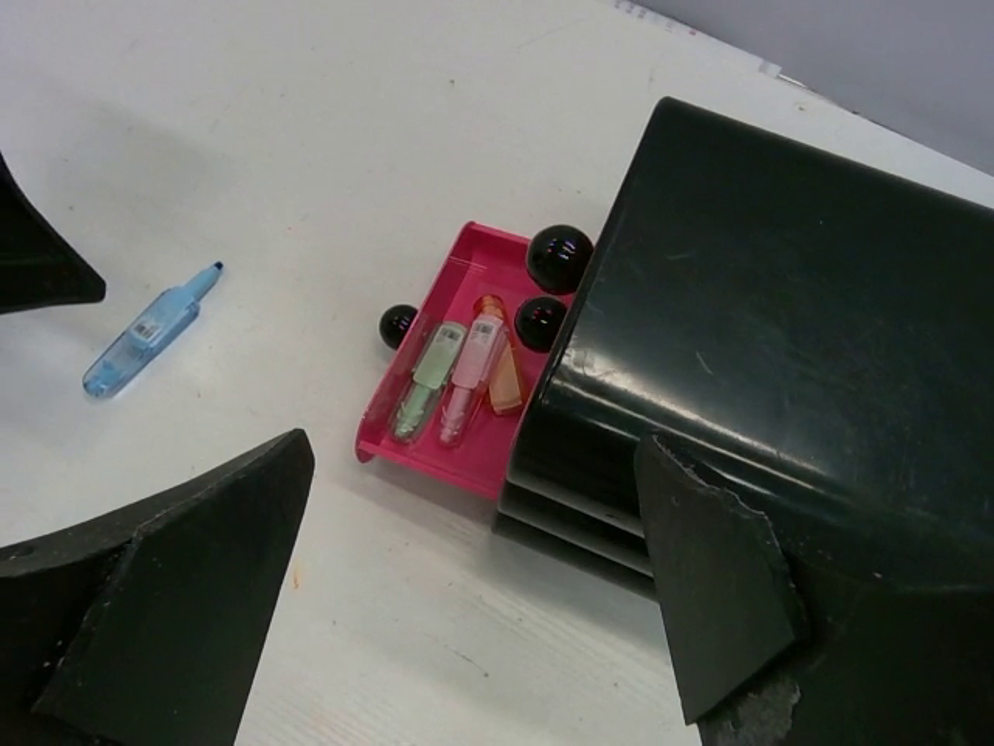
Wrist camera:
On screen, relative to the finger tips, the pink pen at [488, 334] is higher.
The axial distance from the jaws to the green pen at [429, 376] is 15.8 cm.
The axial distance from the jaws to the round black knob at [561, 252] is 12.1 cm.
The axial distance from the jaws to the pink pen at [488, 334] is 17.7 cm.
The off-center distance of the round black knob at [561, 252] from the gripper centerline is 3.2 cm to the right.
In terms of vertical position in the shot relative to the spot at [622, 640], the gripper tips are further up.
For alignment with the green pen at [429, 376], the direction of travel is left.
